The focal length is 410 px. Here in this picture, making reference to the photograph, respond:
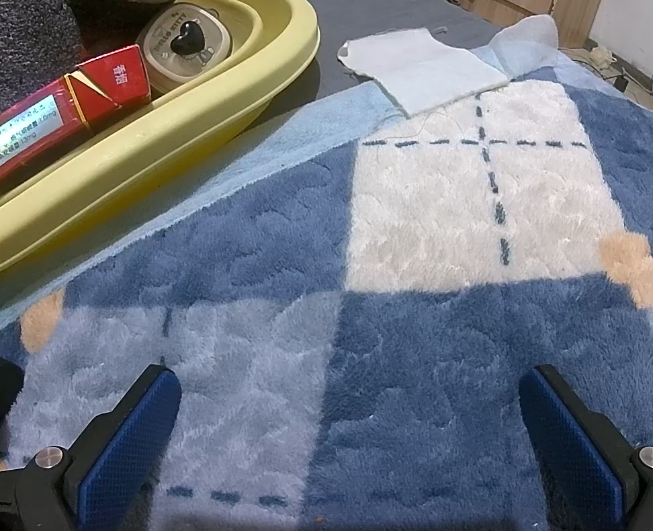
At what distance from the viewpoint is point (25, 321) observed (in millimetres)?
135

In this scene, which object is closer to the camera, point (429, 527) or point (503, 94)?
point (429, 527)

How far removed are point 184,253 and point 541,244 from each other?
0.133 m

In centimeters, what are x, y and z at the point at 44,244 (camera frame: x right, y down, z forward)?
(-12.5, -0.8, 15.6)

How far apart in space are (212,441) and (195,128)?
0.448 ft

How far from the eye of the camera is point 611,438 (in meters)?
0.069

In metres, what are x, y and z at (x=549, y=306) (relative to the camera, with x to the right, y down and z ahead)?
(0.074, 0.014, 0.126)

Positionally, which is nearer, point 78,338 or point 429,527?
point 429,527

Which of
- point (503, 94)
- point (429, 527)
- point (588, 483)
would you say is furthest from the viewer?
point (503, 94)

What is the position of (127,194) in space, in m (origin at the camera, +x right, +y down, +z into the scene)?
(-0.091, -0.032, 0.176)

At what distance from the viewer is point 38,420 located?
0.110 metres

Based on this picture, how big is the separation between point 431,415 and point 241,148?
5.71 inches

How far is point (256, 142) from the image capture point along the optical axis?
0.193 m

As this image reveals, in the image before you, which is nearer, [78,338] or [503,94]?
[78,338]

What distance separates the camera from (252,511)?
96mm

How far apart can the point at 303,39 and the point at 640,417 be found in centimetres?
23.1

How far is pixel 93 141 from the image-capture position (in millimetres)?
178

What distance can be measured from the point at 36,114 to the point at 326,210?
0.477ft

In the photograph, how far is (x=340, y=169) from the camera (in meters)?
0.173

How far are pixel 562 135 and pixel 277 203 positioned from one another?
146mm

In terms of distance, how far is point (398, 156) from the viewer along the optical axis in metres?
0.176

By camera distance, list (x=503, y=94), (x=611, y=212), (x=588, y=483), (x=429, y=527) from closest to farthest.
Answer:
(x=588, y=483) → (x=429, y=527) → (x=611, y=212) → (x=503, y=94)

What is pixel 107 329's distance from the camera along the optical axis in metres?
0.131
